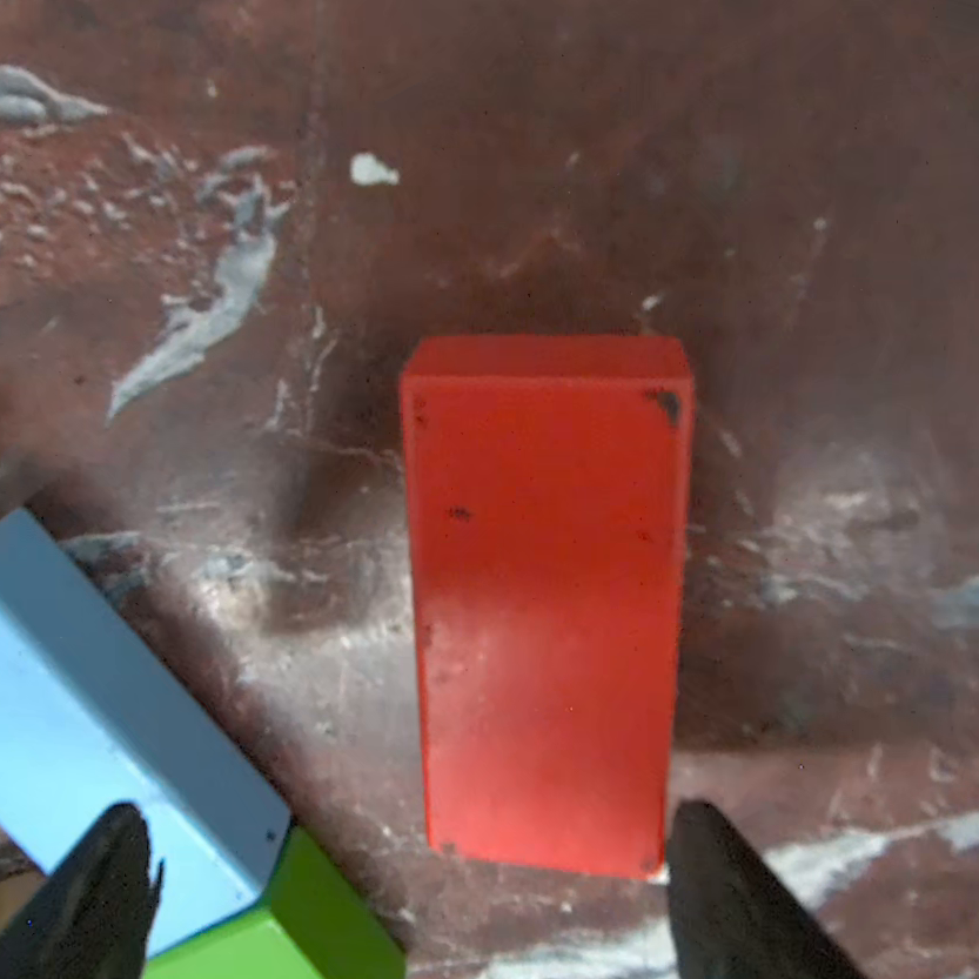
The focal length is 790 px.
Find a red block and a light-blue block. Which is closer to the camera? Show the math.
Red block: at (543, 423), depth ≈ 8.0 cm
Light-blue block: at (11, 669), depth ≈ 10.5 cm
Depths: 8.0 < 10.5
Closer: red block
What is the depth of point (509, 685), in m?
0.091
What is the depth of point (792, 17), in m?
0.079
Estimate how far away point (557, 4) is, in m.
0.082
